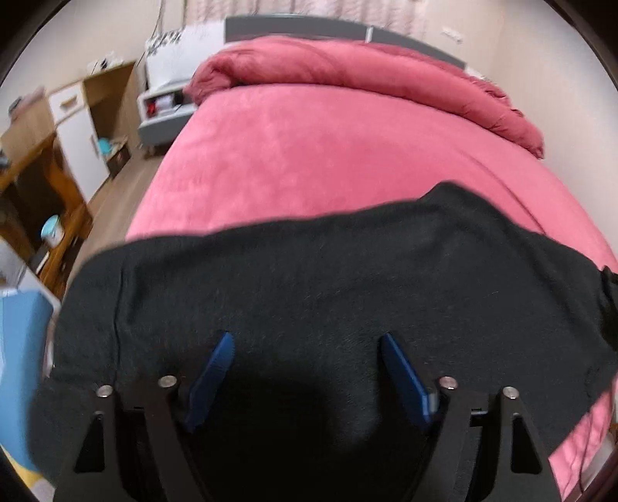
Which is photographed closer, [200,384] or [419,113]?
[200,384]

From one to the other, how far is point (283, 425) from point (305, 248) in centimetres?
10.2

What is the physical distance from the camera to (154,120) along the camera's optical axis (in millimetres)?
986

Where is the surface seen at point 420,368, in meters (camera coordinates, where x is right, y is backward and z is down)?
(0.043, -0.075, 0.038)

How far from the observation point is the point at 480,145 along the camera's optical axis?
42.9 centimetres

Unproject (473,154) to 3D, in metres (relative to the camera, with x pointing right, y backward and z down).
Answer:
(0.345, -0.359, -0.230)

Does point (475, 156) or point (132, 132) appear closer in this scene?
point (475, 156)

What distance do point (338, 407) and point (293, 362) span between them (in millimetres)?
32

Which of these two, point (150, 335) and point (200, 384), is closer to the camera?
point (200, 384)

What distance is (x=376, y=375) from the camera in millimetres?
108

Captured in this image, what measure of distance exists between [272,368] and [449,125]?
717 millimetres

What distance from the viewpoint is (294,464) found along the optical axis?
7.6 cm

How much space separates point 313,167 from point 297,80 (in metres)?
0.540

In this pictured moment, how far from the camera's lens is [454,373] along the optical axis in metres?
0.108

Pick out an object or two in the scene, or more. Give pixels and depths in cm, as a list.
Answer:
- pink plush bed [309,155]: 26.6 cm

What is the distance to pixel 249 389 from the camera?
100 millimetres

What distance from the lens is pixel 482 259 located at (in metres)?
0.155

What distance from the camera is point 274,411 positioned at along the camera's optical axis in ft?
0.309
